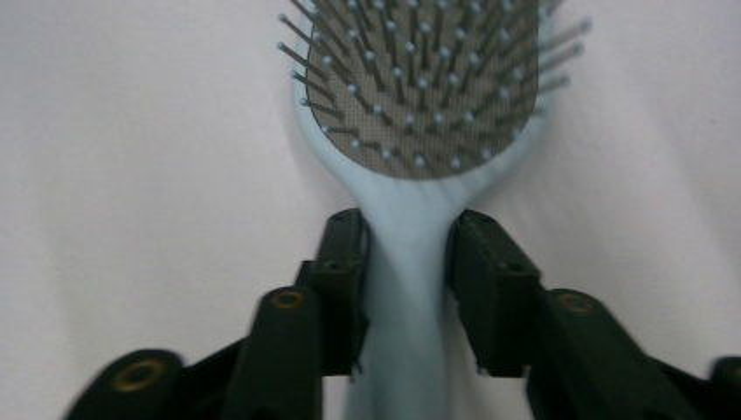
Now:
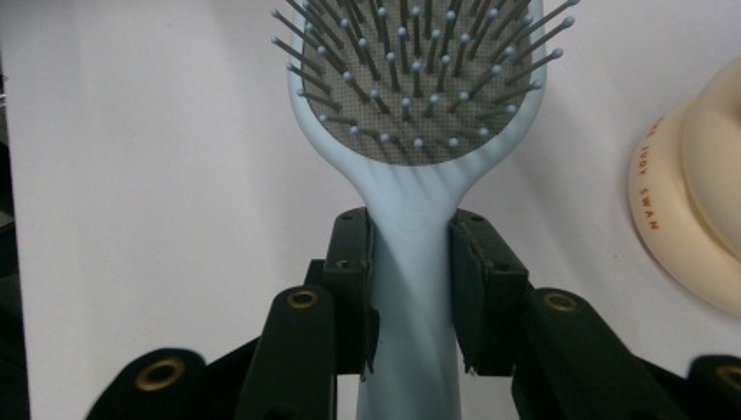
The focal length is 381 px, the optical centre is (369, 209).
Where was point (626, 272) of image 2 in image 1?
out of view
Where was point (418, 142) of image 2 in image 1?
moved
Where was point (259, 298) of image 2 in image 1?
hidden
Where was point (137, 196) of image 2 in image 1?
[65, 178]
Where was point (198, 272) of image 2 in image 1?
[167, 301]
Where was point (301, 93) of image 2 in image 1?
moved
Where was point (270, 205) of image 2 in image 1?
[274, 195]
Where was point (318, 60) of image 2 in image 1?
moved
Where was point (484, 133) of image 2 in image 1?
moved
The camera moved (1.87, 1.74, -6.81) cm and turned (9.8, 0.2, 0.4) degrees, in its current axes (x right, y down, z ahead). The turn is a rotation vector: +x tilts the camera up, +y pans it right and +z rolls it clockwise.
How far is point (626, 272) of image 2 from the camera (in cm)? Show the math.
Same point in image 1: out of view, so can't triangulate
Estimated depth ≈ 16.7 cm
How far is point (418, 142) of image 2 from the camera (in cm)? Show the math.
Same point in image 1: it moved, so can't triangulate
Estimated depth ≈ 8.2 cm
